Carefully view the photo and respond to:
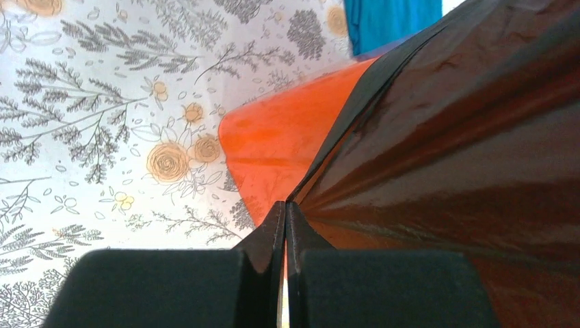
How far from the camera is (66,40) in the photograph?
237 mm

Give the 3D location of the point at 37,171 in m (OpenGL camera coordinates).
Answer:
(-0.202, -0.003, -0.231)

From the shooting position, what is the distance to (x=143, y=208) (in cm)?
27.6

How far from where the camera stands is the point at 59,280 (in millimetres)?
243

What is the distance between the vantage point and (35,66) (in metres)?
0.23

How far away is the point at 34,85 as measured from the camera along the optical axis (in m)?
0.23

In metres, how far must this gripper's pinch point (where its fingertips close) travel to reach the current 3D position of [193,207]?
0.18

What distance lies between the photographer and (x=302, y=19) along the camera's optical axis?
36.5 cm

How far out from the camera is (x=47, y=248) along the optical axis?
237 mm

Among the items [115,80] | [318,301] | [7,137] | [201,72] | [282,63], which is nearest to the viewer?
[318,301]

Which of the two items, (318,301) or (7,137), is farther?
(7,137)

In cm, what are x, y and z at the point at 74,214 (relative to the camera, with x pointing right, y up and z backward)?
(-18.4, -4.0, -24.6)

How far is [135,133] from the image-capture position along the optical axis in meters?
0.27

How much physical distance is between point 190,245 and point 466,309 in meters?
0.31

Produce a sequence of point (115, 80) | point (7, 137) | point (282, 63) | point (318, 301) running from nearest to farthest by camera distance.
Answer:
point (318, 301) → point (7, 137) → point (115, 80) → point (282, 63)

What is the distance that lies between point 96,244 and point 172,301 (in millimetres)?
281

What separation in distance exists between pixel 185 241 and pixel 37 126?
0.16 m

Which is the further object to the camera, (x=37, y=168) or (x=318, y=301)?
(x=37, y=168)

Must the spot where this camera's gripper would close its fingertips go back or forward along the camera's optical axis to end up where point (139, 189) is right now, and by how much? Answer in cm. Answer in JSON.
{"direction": "forward", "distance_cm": 12.4}

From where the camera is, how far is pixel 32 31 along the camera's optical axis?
0.23 metres

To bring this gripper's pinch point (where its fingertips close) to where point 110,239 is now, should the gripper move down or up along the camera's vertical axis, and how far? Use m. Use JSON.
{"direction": "down", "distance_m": 0.046}

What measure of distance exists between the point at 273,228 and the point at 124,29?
25.7cm

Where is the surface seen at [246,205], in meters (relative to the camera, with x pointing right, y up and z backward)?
(-0.050, -0.043, -0.328)

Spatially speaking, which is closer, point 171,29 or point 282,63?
point 171,29

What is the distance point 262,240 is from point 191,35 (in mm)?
269

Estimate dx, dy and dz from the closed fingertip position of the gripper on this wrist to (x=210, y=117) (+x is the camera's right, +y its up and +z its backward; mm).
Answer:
(-83, 70, -158)
